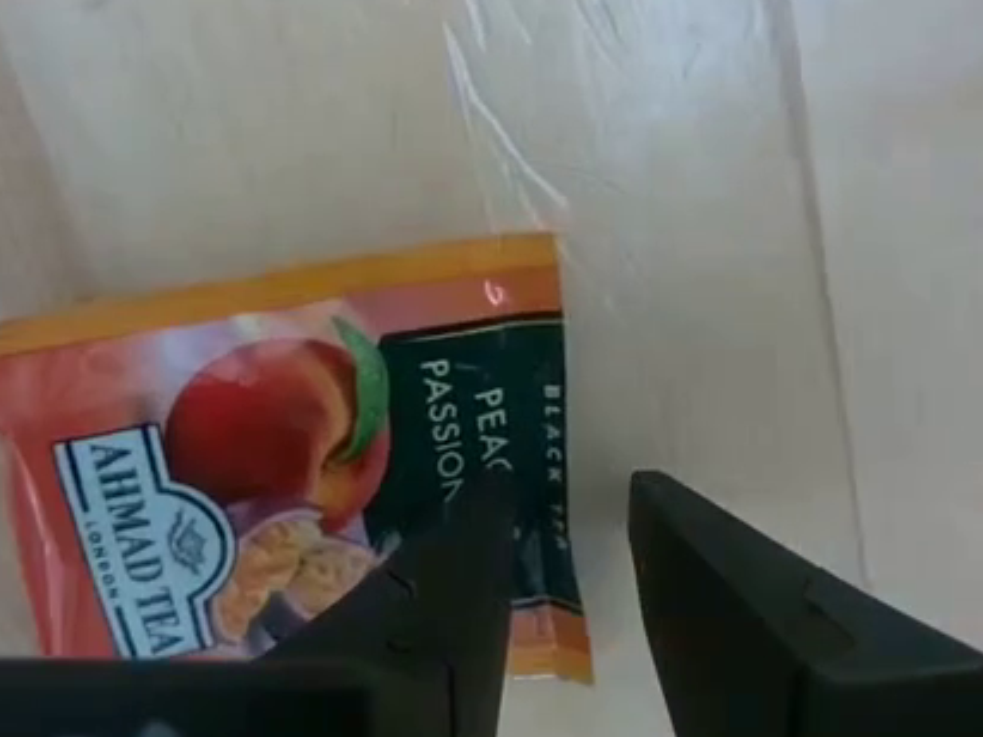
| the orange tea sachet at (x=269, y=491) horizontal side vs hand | Left. |
